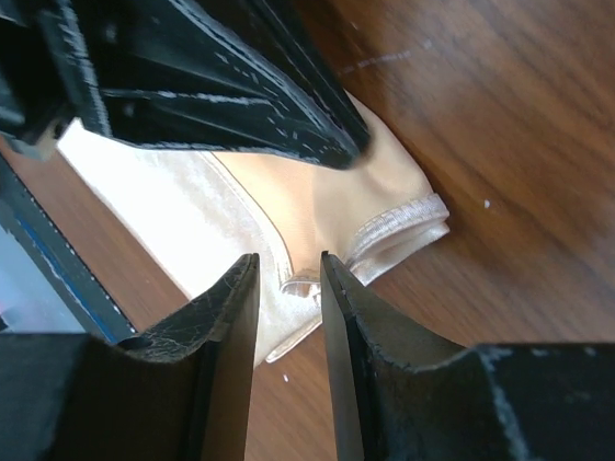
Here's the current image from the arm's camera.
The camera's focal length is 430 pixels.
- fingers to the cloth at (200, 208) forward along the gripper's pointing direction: 6.6 cm.
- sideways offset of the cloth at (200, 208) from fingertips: Left by 4.8 cm.
